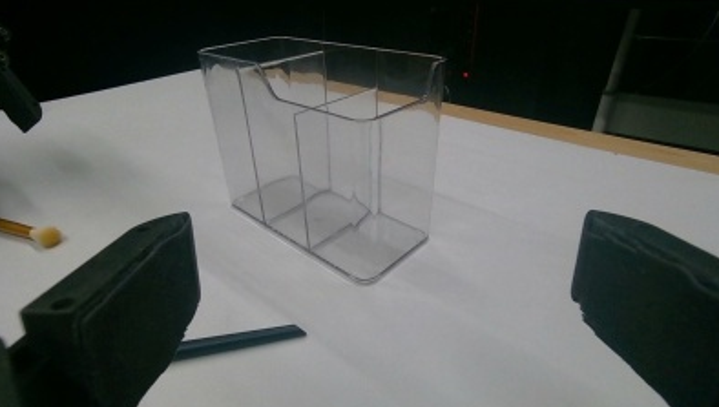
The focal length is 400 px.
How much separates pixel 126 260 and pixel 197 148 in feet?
1.058

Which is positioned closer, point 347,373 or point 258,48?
point 347,373

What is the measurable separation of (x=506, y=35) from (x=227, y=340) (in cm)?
185.8

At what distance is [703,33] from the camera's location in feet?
4.196

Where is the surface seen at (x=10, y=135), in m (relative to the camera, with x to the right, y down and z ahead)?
(-0.355, -0.069, 0.391)

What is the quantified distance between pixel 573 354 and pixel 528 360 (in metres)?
0.020

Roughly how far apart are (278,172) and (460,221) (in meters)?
0.118

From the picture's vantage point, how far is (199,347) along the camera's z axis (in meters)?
0.165

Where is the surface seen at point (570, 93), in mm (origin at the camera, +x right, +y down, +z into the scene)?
(798, -415, 1511)

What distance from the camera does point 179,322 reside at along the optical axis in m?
0.077

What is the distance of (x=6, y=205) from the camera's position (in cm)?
27.5

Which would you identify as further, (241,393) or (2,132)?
(2,132)

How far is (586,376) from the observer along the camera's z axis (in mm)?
157

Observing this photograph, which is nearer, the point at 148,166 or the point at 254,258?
the point at 254,258

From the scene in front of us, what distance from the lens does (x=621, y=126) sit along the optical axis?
1466 mm

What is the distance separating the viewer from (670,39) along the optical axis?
1.290m

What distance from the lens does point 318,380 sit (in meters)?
0.156
